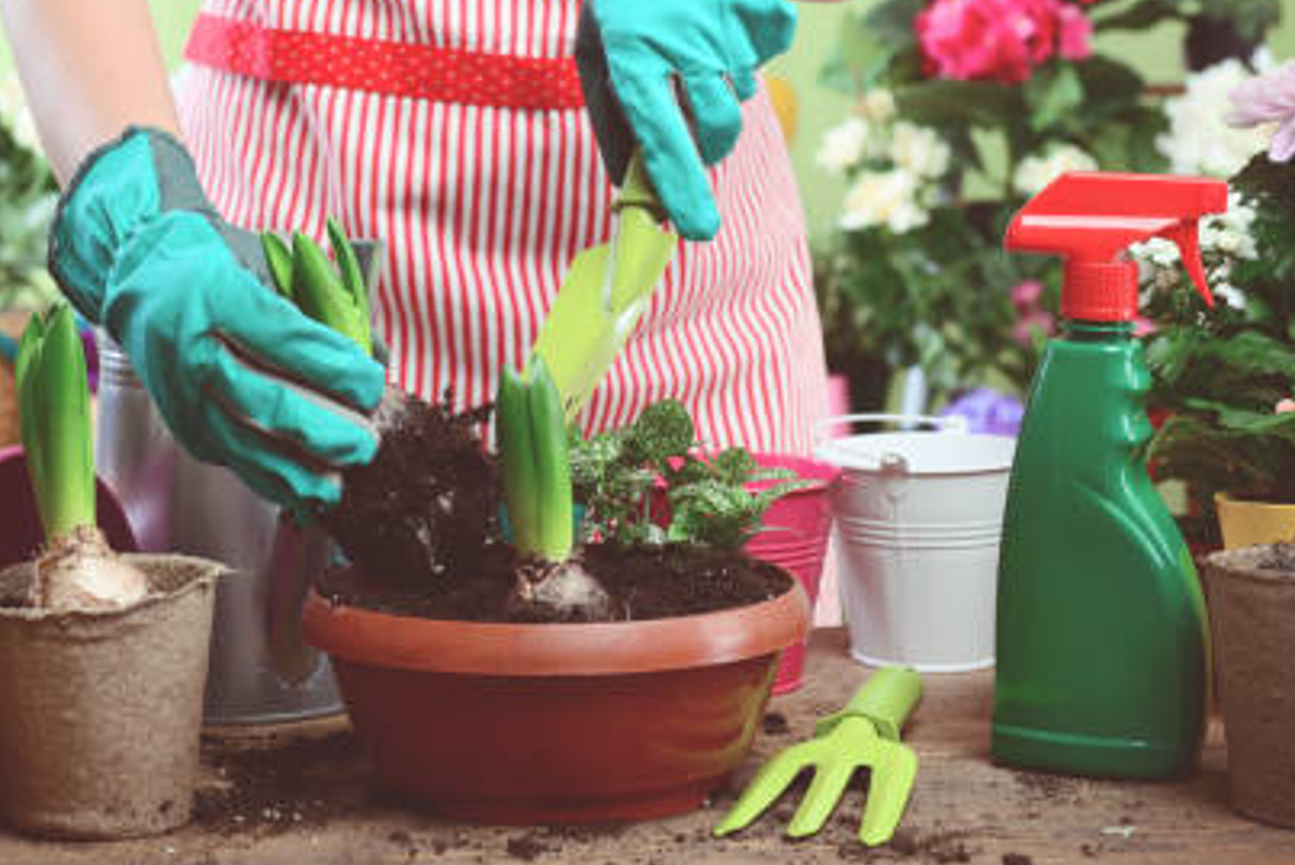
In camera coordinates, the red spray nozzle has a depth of 1.31 meters.
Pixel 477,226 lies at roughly 1.73 meters from the camera.
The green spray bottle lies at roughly 1.31 meters from the camera.
